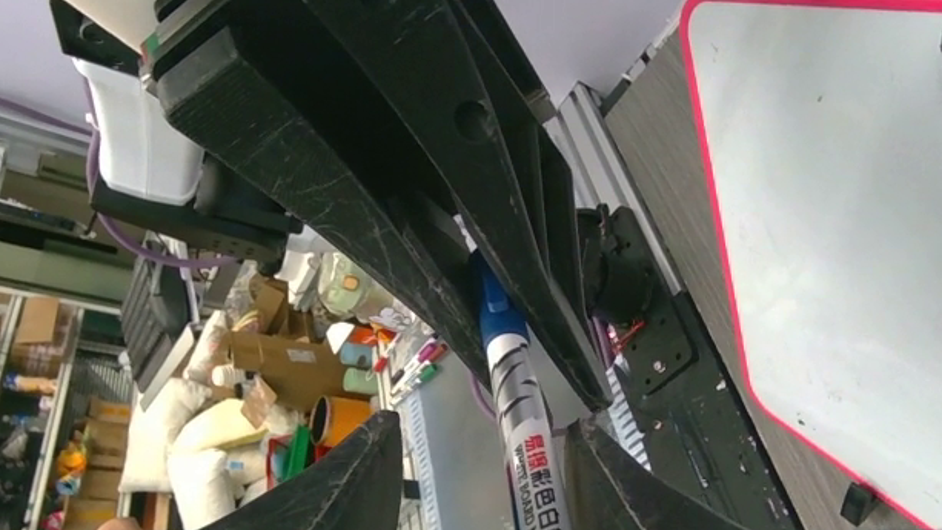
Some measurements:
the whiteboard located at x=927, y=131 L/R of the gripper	Right.
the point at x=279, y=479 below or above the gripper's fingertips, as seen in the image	Below.
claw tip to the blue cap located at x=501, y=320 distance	2.6 centimetres.
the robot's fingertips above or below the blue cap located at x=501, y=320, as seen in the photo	Below.
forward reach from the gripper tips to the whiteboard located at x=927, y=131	13.4 centimetres.
